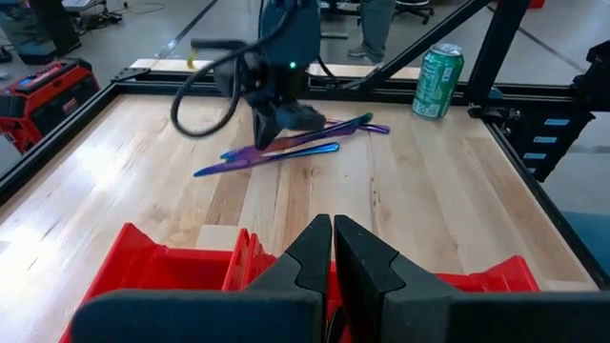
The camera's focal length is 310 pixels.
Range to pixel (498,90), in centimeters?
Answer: Roughly 62.9 centimeters.
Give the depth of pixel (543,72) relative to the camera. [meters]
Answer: Roughly 2.738 meters.
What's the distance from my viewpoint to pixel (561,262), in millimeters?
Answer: Roughly 359 millimeters.
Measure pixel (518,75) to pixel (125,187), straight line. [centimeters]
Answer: Roughly 320.6 centimeters.
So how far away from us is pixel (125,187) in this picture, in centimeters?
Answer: Roughly 45.0 centimeters.
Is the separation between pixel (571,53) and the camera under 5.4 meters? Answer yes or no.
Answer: Yes.
